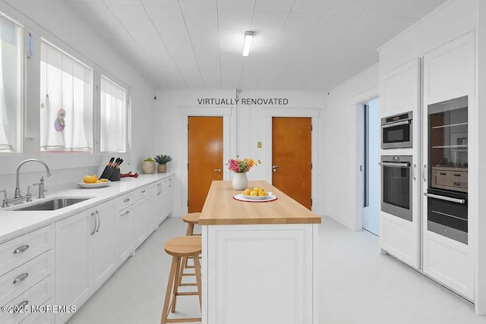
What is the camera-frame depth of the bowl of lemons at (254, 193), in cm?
230.7
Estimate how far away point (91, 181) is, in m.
2.98
